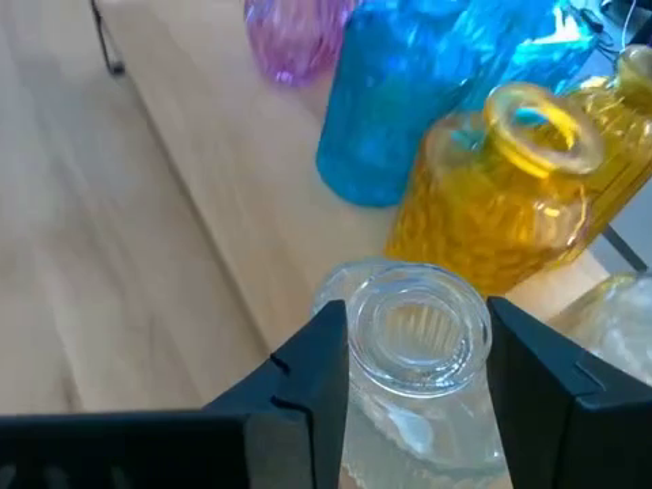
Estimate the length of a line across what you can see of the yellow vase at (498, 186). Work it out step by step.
Physical size ≈ 6.5 cm
Opposite edges: (417, 159), (586, 216)
Size in pixels = √((586 - 417)² + (216 - 159)²) = 178 px
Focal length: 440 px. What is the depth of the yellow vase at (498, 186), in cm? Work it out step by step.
Distance = focal length · physical size / size in pixels = 440 · 6.5 / 178 = 16.1 cm
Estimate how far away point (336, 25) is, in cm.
26.4
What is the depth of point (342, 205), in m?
0.243
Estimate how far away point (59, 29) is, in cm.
32.3
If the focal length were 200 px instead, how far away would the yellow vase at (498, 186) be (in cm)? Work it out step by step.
Distance = focal length · physical size / size in pixels = 200 · 6.5 / 178 = 7.3 cm
